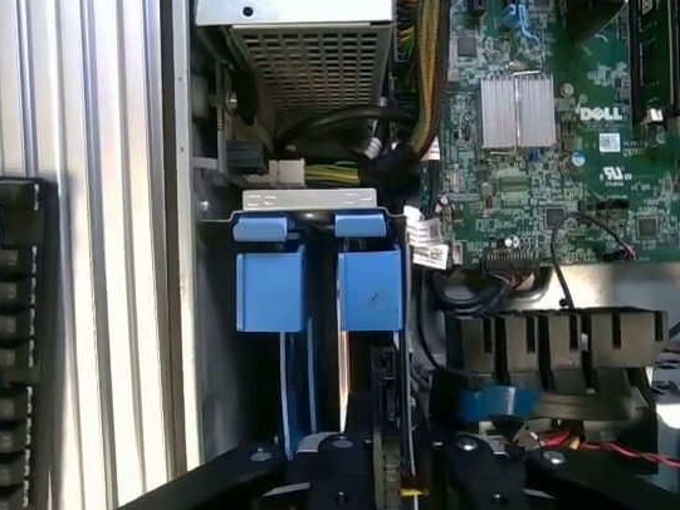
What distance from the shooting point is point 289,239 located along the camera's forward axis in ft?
0.565

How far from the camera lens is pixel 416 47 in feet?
0.741

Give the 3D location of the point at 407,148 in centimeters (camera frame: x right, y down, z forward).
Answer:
(3.2, -5.0, 23.0)

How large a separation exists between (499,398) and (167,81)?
7.01 inches

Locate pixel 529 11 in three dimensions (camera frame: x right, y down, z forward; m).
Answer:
(0.117, -0.151, 0.300)

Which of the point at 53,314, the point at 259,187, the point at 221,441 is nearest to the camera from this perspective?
the point at 221,441

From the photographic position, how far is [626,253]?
28.4cm

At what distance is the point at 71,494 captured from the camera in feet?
1.081

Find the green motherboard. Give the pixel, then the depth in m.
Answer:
(610, 137), 0.299 m

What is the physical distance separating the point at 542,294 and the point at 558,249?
3.3 centimetres

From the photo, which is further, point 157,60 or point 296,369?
point 157,60

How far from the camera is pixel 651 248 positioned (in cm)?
30.0

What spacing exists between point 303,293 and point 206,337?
35mm

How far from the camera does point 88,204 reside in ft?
1.081

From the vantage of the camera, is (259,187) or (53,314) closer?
(259,187)

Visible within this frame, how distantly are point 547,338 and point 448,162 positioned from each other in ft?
0.411

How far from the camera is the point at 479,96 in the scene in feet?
0.966

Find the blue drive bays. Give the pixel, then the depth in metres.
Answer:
(322, 288), 0.197 metres

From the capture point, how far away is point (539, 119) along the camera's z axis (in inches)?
11.44

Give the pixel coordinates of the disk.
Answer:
(386, 432)
